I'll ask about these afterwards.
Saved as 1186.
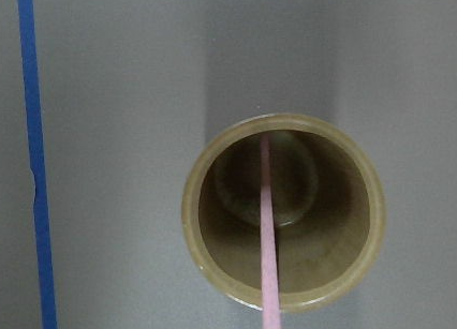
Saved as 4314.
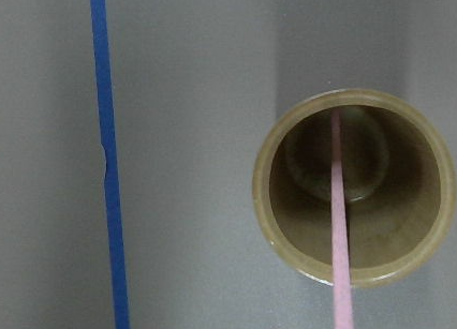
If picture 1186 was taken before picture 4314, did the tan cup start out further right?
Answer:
No
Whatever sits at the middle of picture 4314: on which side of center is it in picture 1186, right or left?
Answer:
Left
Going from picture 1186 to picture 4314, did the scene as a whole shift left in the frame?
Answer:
No
